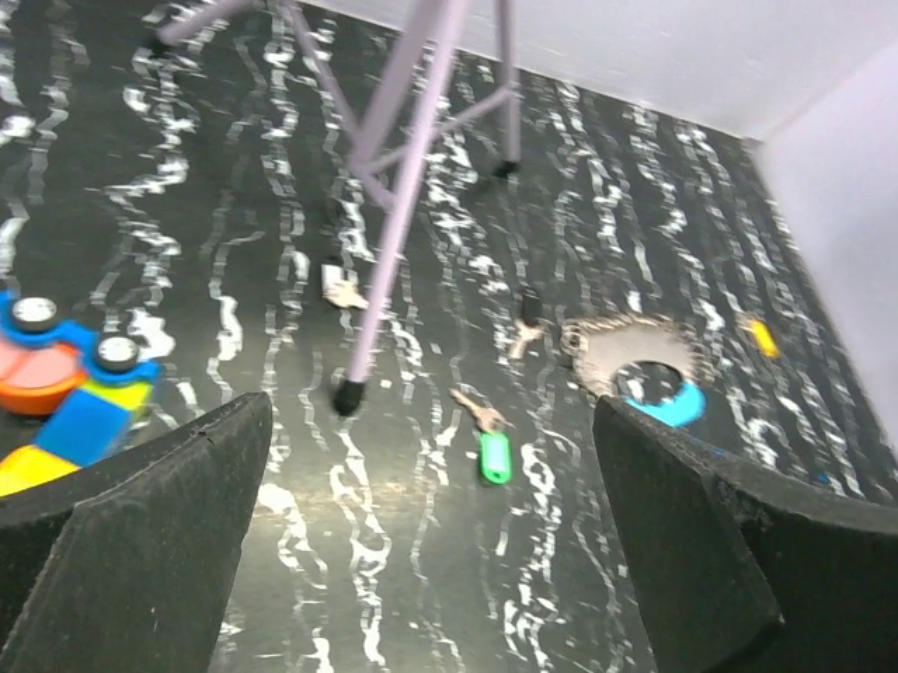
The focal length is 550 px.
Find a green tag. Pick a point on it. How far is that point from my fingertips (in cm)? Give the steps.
Where the fingertips would meet: pixel (431, 408), depth ≈ 14.9 cm
Green tag: pixel (494, 442), depth ≈ 45.5 cm
Ahead = object depth - fingertip depth = 45.5 - 14.9 = 30.6 cm
Right of the fingertips ≈ 4.8 cm
Down from the fingertips ≈ 6.6 cm
Total distance = sqrt(ahead^2 + right^2 + down^2) = sqrt(30.6^2 + 4.8^2 + 6.6^2) = 31.7 cm
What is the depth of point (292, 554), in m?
0.361
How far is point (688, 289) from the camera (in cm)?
67.0
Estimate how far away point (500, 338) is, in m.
0.511
